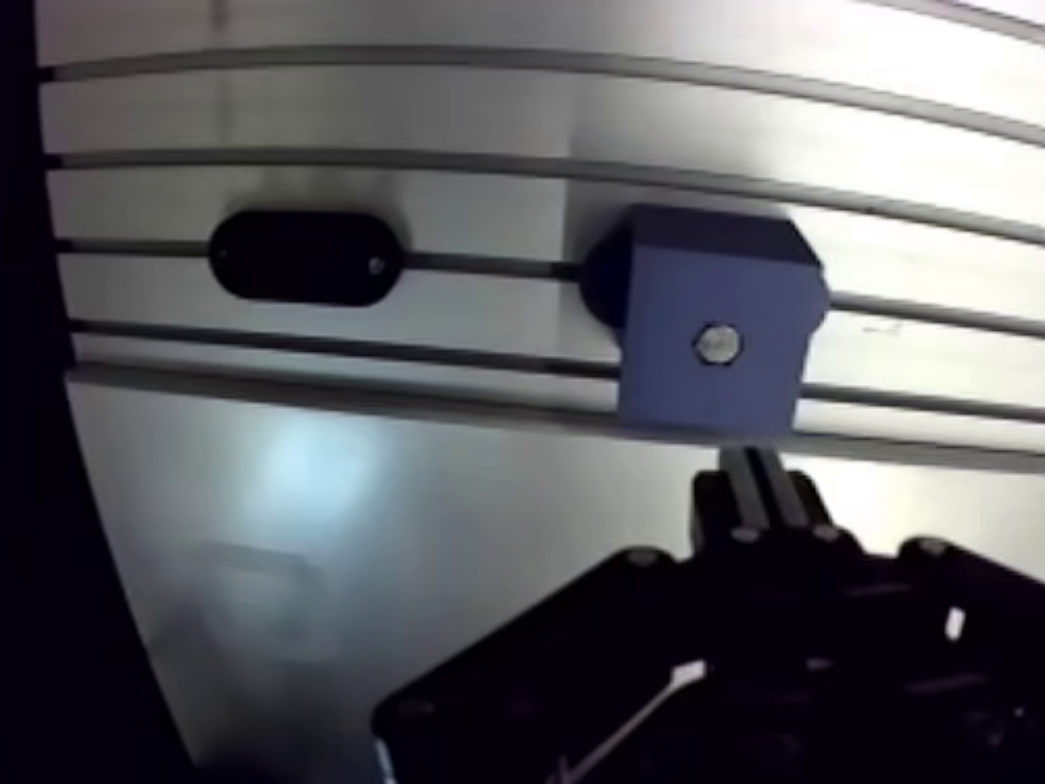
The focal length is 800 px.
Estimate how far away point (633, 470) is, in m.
0.414
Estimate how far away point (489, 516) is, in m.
0.431
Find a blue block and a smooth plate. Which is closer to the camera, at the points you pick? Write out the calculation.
Blue block: at (666, 382), depth ≈ 32.4 cm
Smooth plate: at (418, 522), depth ≈ 43.5 cm
Compare the depths: 32.4 < 43.5
Answer: blue block
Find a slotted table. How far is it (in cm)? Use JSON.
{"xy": [1018, 313], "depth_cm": 37.4}
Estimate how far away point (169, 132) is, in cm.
34.7
